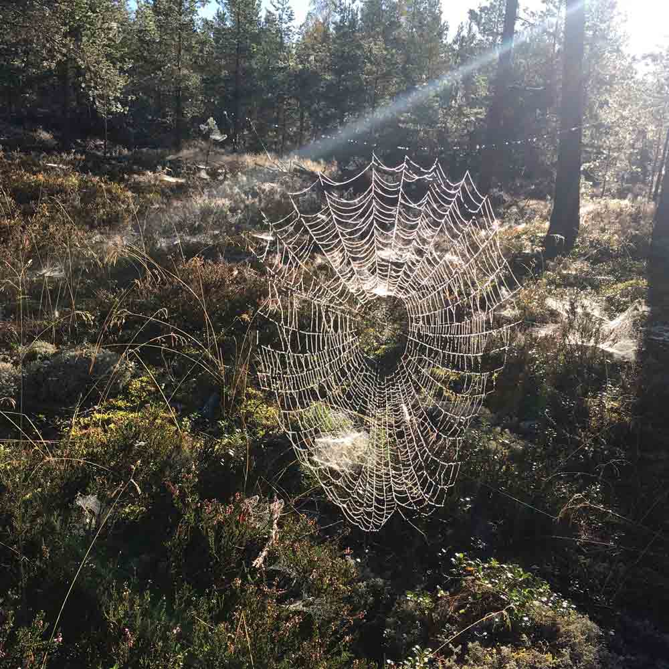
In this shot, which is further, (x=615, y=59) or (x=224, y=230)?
(x=615, y=59)

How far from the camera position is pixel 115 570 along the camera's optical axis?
3.11 meters

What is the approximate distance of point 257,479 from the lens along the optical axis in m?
4.09

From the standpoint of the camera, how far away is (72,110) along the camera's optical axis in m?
29.5

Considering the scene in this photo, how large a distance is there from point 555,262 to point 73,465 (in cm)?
837

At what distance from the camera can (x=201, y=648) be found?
8.89 feet

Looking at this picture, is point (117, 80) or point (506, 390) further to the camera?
point (117, 80)

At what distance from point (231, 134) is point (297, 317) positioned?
30794 millimetres

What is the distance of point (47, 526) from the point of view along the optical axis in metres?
3.20

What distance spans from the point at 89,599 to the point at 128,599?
0.81ft

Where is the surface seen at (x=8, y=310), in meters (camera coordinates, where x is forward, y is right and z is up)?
(6.16, -3.80, 0.28)

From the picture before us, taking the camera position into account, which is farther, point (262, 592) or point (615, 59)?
point (615, 59)

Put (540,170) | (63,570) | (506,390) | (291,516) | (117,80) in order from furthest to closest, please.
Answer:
1. (540,170)
2. (117,80)
3. (506,390)
4. (291,516)
5. (63,570)

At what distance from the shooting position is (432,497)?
168 inches

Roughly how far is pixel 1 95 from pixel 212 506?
113 feet

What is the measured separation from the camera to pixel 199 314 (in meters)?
6.39

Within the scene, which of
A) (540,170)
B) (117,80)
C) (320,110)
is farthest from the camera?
(320,110)

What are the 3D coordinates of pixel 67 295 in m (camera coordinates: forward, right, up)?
(6.73, -3.40, 0.50)

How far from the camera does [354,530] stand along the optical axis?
3992 mm

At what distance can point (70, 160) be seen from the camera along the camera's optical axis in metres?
14.5

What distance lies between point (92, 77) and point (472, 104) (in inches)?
928

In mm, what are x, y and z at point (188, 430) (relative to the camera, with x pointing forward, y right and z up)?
(4496, -1243, -817)

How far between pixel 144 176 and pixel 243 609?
12.9 meters
